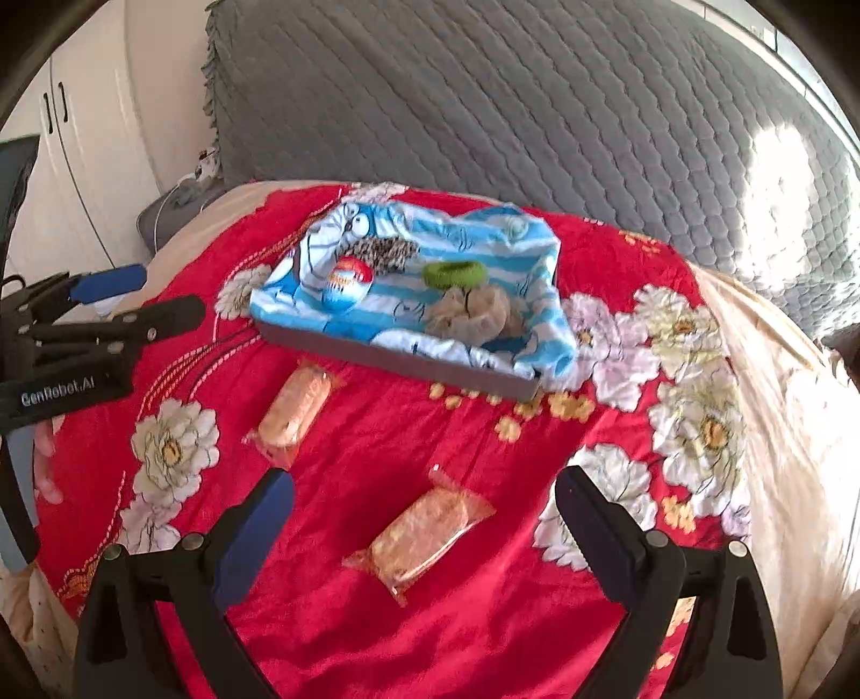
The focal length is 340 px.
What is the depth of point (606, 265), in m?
0.366
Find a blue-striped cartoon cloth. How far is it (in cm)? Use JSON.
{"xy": [515, 243], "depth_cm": 35.2}
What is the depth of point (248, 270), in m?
0.399
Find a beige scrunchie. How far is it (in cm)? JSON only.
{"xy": [476, 316], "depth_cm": 28.7}
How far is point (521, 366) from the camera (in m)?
0.256
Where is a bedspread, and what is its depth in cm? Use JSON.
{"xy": [511, 615], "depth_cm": 17.7}
